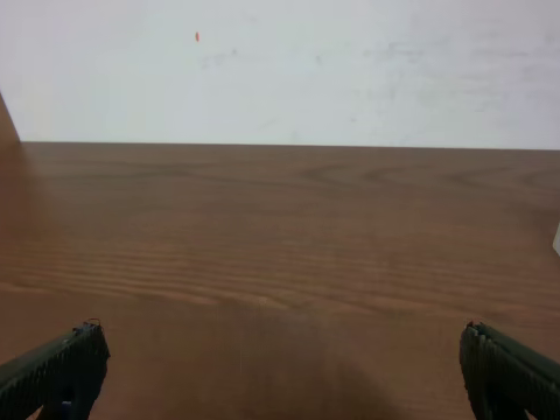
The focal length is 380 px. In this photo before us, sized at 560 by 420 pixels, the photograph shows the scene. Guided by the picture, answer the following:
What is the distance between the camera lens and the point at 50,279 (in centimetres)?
36.5

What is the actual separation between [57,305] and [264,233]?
0.684 ft

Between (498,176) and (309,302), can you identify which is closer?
(309,302)

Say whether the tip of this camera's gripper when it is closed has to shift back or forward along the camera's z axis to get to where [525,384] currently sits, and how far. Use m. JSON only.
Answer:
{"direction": "back", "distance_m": 0.025}

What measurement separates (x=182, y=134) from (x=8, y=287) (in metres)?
0.346

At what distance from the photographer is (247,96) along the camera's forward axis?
57.6 centimetres

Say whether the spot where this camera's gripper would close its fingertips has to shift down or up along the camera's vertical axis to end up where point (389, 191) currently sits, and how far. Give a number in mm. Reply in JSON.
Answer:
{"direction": "up", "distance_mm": 57}

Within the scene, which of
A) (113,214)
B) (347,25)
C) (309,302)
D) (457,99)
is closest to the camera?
(309,302)

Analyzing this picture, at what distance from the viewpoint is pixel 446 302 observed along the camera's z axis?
1.065 feet

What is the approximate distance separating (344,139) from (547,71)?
285mm

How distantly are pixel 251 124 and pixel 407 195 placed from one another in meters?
0.266

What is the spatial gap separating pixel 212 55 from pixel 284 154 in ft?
0.584

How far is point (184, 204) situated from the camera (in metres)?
0.476

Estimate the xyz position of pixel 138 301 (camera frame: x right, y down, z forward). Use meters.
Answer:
(-0.127, 0.082, 0.337)

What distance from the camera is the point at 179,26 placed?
1.739 ft

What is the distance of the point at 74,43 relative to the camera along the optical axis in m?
0.561

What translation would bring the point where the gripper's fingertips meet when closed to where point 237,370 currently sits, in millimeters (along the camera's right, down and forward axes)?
(-30, 83, 181)

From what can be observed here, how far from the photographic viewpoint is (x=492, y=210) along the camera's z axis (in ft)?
1.454

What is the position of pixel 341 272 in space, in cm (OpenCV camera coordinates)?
(5.8, 6.0, 36.2)

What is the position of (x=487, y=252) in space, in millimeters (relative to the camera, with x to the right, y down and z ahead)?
(208, 43, 380)

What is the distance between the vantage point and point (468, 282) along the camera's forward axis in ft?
1.129

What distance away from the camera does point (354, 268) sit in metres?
0.366

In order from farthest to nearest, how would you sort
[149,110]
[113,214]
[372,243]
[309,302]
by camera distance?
[149,110], [113,214], [372,243], [309,302]

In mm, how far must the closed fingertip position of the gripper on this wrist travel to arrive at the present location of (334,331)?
222

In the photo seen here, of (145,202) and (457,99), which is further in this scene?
(457,99)

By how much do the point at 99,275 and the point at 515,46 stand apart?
575 millimetres

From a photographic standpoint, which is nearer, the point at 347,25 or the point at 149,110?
the point at 347,25
